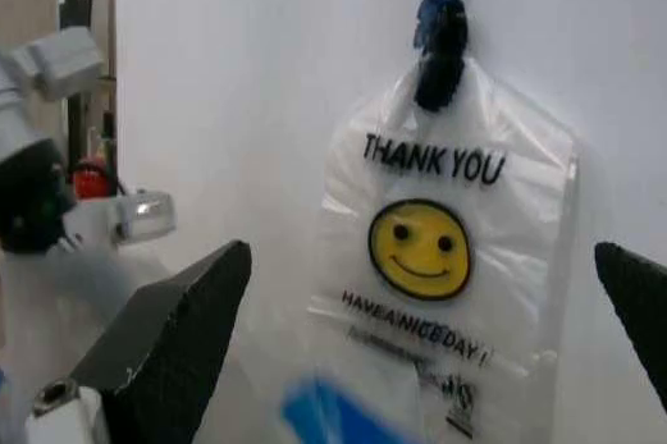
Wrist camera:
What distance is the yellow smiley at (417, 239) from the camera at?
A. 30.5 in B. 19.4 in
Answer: B.
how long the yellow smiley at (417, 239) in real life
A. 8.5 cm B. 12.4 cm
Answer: B.
